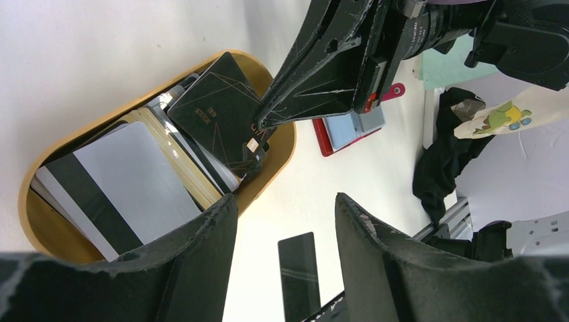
Q: Does the wooden tray at (54, 236) fall inside a 0.25 metres radius around the gripper's fingertips?
A: yes
Q: In this wrist-camera shot, is the wooden tray at (54, 236) to the right or the left of the black card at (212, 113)?
A: left
Q: On screen, must the black card move down or up to reach the wooden tray at (54, 236)?
A: down
